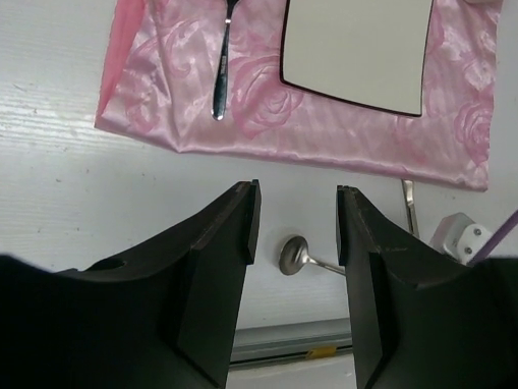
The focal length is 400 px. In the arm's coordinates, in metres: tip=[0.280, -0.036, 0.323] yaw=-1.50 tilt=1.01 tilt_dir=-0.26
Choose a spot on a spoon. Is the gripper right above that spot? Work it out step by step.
Spoon: at (294, 257)
Where the gripper would land: (173, 175)
Offset right in the image ≈ 0.137 m
Offset up in the image ≈ -0.096 m
Image right, in the arm's axes = (cos(yaw), sin(yaw)) = (cos(-1.50), sin(-1.50)) = (0.071, -0.997)
Image up, in the arm's axes = (-sin(yaw), cos(yaw)) = (0.997, 0.071)
Move = offset right × image right + offset up × image up = 0.137 × (0.071, -0.997) + (-0.096) × (0.997, 0.071) = (-0.086, -0.143) m
Goal = tip + move = (0.280, -0.036) + (-0.086, -0.143) = (0.194, -0.179) m
Distance to move = √((-0.086)² + (-0.143)²) = 0.167 m
Lined up (within 0.02 m)? 0.167 ≥ 0.02, so no
